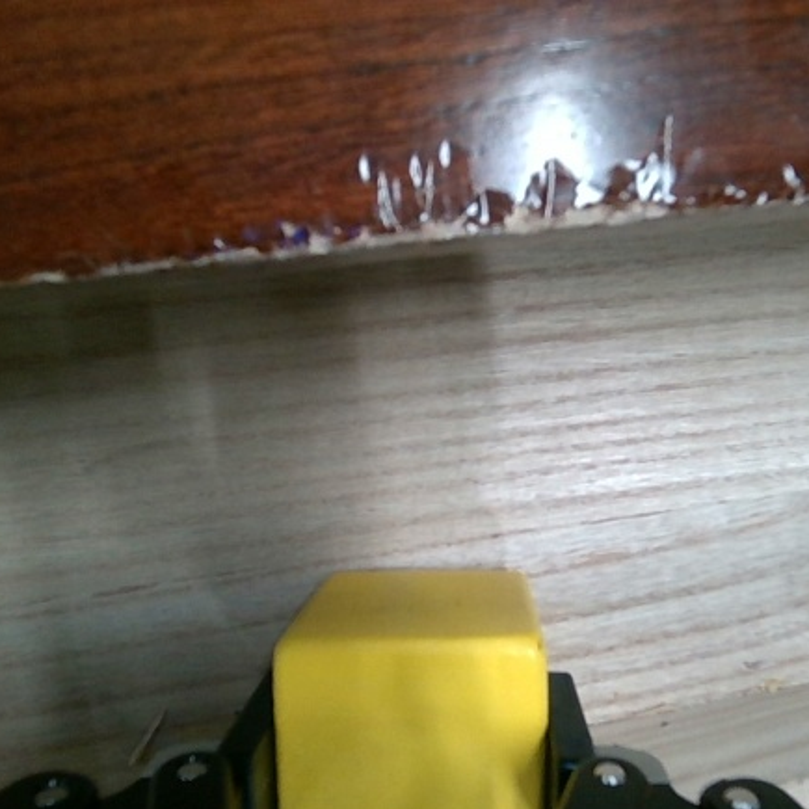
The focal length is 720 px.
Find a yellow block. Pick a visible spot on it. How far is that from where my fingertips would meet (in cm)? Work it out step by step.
Where the fingertips would meet: pixel (424, 711), depth ~ 16.4 cm
Yellow block: pixel (411, 692), depth ~ 13.1 cm
Ahead = object depth - fingertip depth = 13.1 - 16.4 = -3.3 cm
Right of the fingertips ~ 0.0 cm
Down from the fingertips ~ -1.5 cm
Total distance = sqrt(ahead**2 + right**2 + down**2) = sqrt((-3.3)**2 + 0.0**2 + (-1.5)**2) = 3.6 cm
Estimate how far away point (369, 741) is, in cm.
13.1
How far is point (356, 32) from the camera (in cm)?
8.5
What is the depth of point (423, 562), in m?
0.180
